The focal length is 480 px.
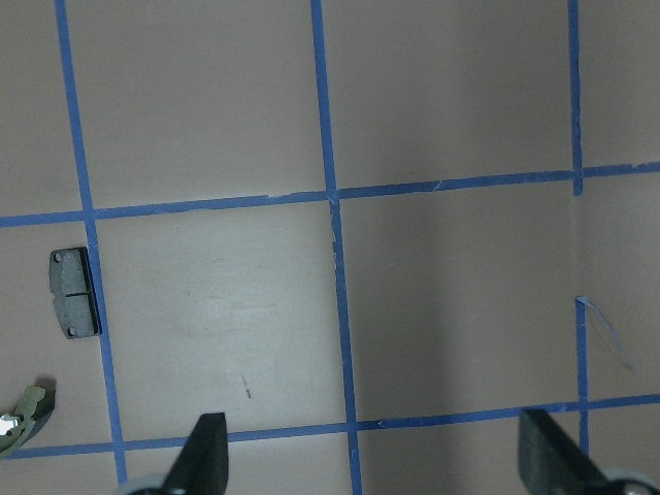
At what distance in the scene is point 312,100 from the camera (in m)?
0.458

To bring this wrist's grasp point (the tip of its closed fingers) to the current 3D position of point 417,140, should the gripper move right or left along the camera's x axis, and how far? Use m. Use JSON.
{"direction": "right", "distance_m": 0.068}

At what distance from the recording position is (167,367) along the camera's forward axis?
0.482 meters

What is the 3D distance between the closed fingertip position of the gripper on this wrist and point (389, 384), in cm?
34.1

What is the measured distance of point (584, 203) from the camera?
0.473 m

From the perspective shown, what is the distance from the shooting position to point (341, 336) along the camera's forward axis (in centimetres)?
48.3

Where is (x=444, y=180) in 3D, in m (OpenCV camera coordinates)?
(0.108, -0.065, 0.468)

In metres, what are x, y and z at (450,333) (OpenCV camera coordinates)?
(0.117, 0.088, 0.485)

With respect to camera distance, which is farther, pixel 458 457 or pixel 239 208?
pixel 458 457

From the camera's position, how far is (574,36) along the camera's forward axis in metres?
0.456

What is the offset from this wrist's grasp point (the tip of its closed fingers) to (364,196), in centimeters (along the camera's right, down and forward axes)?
(1.8, -10.8, 30.8)

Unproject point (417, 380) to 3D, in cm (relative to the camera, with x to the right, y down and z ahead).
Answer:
(8.5, 13.7, 48.9)

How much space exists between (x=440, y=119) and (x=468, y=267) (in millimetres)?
149

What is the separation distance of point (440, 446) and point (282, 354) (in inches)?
7.55

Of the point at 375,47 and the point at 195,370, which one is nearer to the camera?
the point at 375,47

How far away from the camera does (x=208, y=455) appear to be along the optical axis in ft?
0.409

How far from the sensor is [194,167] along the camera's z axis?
46.2 centimetres

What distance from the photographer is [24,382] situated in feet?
1.575

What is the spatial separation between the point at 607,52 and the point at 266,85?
1.083 ft

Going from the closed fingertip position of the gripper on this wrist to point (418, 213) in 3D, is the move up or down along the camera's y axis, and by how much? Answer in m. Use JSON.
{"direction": "up", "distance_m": 0.091}

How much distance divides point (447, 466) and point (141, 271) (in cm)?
37.2

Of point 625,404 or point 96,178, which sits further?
point 625,404

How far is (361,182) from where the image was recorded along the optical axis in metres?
0.467

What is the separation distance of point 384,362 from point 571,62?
346 mm

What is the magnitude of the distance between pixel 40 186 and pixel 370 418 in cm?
40.0
